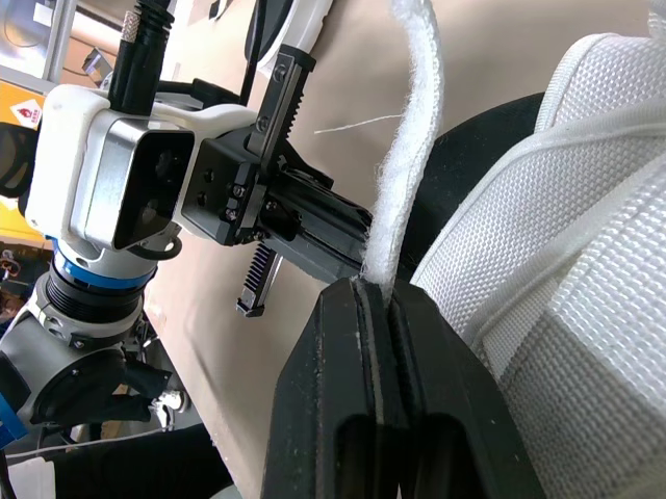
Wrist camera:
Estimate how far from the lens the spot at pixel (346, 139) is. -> Looks like 24.1 centimeters.
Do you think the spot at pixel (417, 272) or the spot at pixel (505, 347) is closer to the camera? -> That's the spot at pixel (505, 347).
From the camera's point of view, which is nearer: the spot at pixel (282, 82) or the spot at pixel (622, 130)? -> Going with the spot at pixel (622, 130).
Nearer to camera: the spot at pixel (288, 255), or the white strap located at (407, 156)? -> The closer one is the white strap located at (407, 156).
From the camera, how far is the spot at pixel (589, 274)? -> Approximately 7.1 centimeters.
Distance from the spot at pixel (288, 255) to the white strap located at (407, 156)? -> approx 9.7 centimeters
